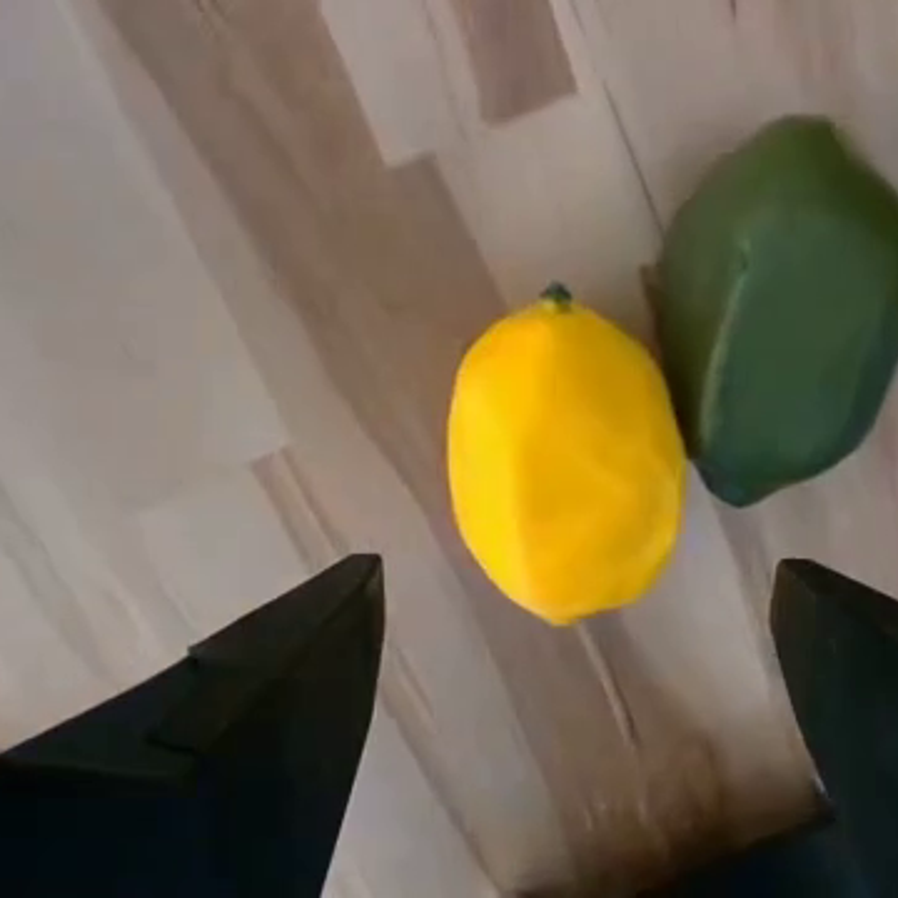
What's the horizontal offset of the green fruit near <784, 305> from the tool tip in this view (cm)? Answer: 3.8 centimeters right
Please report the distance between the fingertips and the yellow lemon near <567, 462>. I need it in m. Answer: approximately 0.046 meters
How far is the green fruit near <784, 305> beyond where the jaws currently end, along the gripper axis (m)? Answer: approximately 0.054 meters
